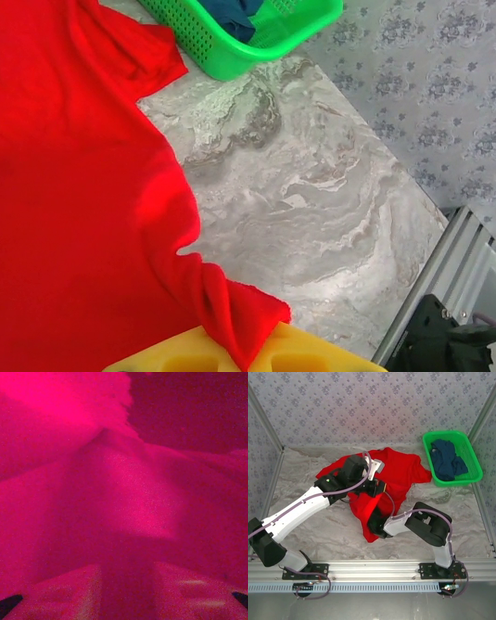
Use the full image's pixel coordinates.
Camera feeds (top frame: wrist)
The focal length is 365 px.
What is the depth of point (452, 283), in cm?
54.4
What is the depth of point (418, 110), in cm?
60.4
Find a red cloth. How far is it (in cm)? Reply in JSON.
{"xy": [49, 208], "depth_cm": 30.2}
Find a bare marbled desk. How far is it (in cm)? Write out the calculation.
Pixel: (309, 198)
Edges: (186, 76), (392, 317)
Apparent size = sqrt((392 - 186)^2 + (317 - 76)^2) = 317 px
Real size: about 41.5 cm
Distance = focal length * real size / apparent size = 365 * 41.5 / 317 = 47.8 cm
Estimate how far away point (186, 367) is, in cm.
7.2
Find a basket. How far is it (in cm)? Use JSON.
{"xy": [216, 45], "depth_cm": 42.2}
